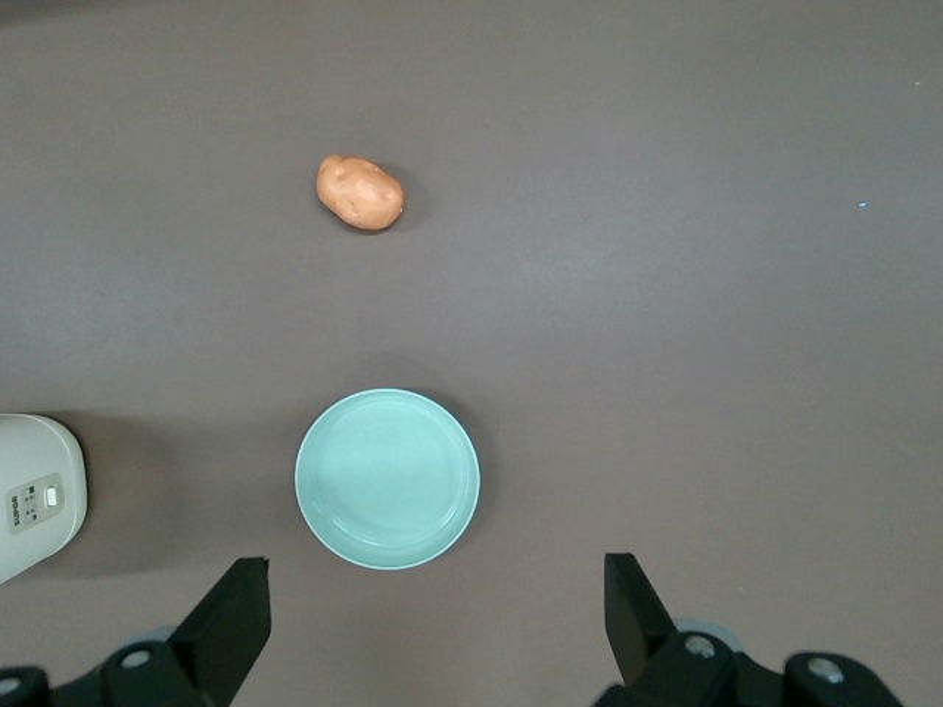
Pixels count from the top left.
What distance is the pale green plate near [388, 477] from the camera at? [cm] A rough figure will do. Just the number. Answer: 63
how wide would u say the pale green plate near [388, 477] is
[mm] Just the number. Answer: 199
